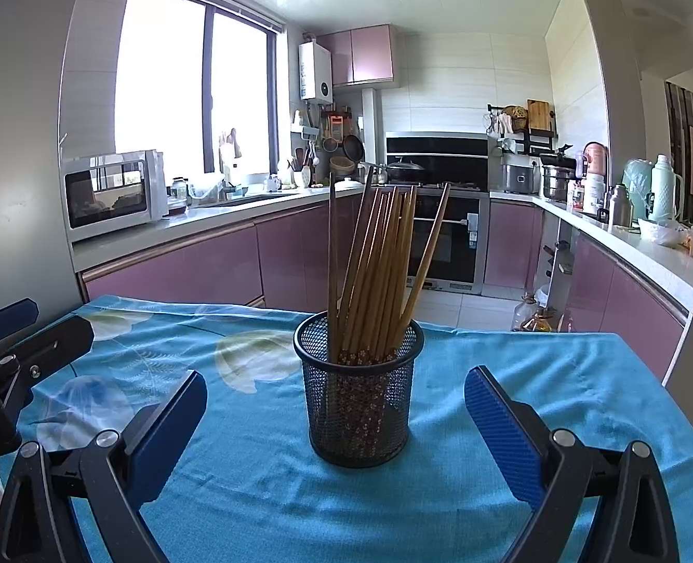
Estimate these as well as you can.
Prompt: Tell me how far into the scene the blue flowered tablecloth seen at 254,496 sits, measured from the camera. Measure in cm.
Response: That's 18.2 centimetres.

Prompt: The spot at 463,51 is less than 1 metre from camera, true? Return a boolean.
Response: False

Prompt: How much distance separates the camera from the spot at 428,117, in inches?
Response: Its depth is about 98.5 inches.

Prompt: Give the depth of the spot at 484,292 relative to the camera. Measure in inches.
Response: It's 89.9 inches away.

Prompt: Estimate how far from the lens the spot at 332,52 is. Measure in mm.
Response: 2341 millimetres or so.

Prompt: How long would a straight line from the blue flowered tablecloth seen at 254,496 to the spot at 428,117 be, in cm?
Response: Looks like 293.4 centimetres.

